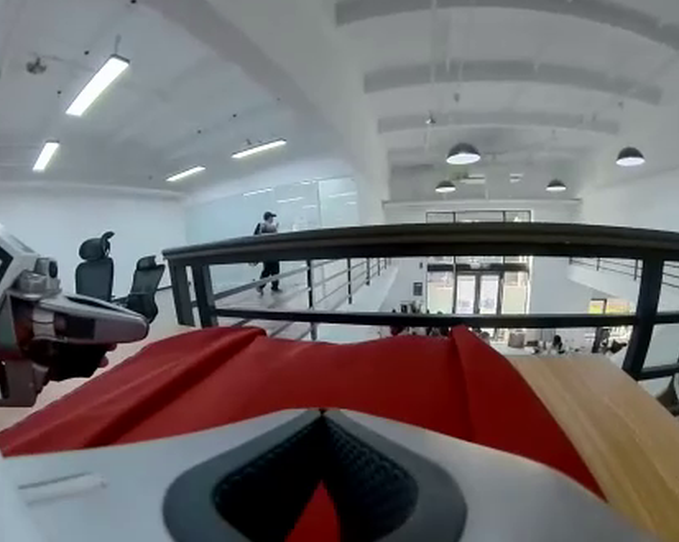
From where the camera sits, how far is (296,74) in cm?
162.2

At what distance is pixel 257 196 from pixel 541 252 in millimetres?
6320

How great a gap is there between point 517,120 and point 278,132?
5.09 meters

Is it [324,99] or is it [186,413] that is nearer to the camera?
[186,413]

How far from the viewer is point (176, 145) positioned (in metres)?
5.05

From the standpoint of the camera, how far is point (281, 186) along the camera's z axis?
5795 millimetres

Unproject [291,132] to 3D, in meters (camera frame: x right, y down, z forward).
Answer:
(-1.022, -3.103, 5.121)

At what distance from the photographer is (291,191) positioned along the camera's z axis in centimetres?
572.2

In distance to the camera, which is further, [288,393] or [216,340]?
[216,340]

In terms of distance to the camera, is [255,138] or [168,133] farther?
[255,138]

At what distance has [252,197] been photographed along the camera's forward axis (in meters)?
6.03

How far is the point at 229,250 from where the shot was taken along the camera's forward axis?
73.9cm

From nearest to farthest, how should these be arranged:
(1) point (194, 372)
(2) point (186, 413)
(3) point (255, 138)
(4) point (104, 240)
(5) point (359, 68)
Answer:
(2) point (186, 413)
(1) point (194, 372)
(4) point (104, 240)
(5) point (359, 68)
(3) point (255, 138)

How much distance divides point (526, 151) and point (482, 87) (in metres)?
2.94

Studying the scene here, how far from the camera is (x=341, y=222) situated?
5.45 meters

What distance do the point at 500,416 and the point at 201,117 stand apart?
5945 millimetres

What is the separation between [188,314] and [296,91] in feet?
5.84

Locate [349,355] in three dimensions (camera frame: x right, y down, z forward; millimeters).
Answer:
(21, 171, 485)

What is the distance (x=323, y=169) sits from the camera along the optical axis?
539.1cm

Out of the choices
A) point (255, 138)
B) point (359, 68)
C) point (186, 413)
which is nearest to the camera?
point (186, 413)

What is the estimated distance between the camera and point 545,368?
37.1cm

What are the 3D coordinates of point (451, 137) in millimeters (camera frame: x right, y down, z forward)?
(2669, -3206, 5362)

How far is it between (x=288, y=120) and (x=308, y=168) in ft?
3.69
